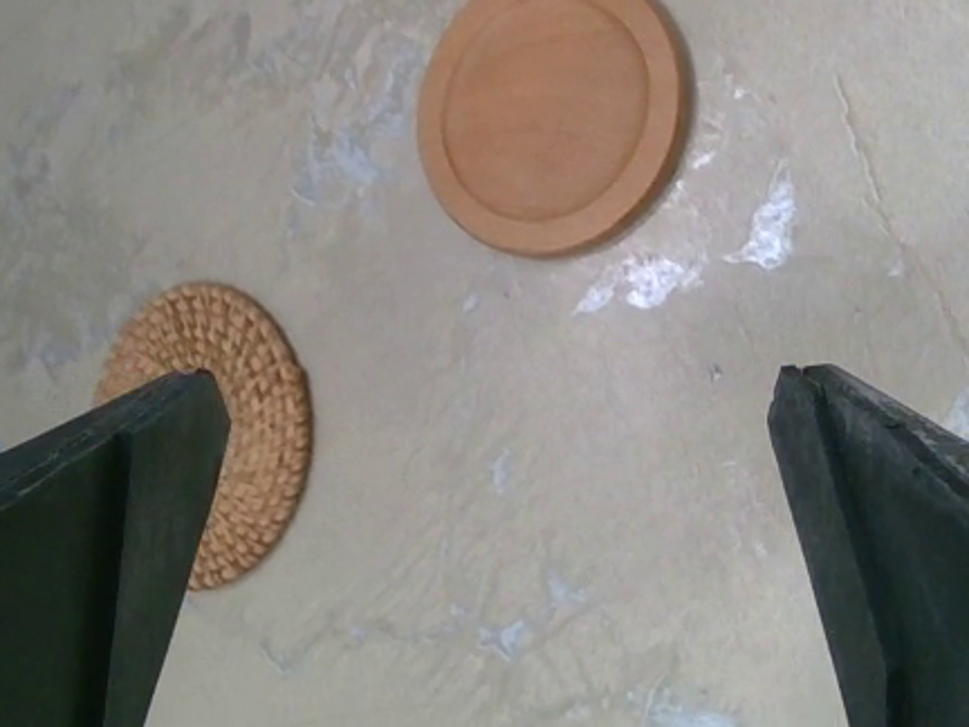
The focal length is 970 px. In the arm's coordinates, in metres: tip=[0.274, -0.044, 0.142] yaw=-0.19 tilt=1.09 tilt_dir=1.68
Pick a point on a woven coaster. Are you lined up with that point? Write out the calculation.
Woven coaster: at (205, 326)
Where the gripper would land if lowered vertically: (752, 393)
Offset right in the picture ≈ -0.199 m
Offset up in the picture ≈ 0.023 m
Picture right, in the arm's axes = (cos(yaw), sin(yaw)) = (cos(-0.19), sin(-0.19)) = (0.982, -0.189)
Picture up, in the arm's axes = (-sin(yaw), cos(yaw)) = (0.189, 0.982)
Move = offset right × picture right + offset up × picture up = -0.199 × (0.982, -0.189) + 0.023 × (0.189, 0.982) = (-0.191, 0.060) m
New position = tip + move = (0.274, -0.044) + (-0.191, 0.060) = (0.083, 0.016) m
Distance to move = √((-0.191)² + 0.060²) = 0.200 m
Lined up (within 0.02 m)? 0.200 ≥ 0.02, so no
